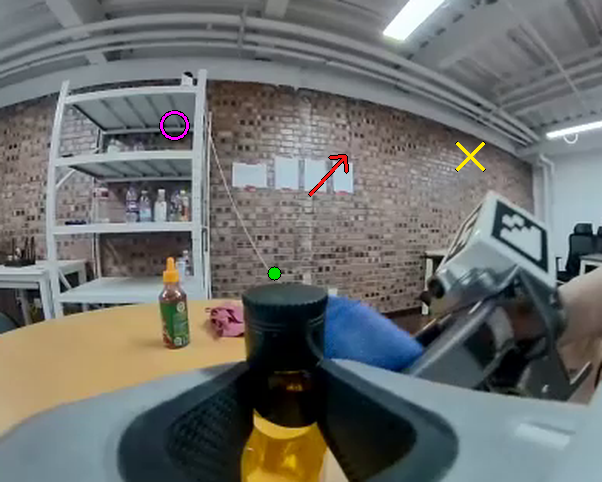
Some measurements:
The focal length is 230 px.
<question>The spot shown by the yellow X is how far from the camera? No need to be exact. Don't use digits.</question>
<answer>Nine feet</answer>
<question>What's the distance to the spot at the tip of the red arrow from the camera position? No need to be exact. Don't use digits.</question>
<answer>Seven feet</answer>
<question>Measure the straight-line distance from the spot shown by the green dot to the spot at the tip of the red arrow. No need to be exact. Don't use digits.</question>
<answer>Four feet</answer>
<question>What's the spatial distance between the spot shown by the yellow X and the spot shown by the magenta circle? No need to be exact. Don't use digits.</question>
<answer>Twelve feet</answer>
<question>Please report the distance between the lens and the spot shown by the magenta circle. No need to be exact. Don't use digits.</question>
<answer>Six feet</answer>
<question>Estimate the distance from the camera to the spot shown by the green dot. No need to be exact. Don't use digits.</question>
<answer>Seven feet</answer>
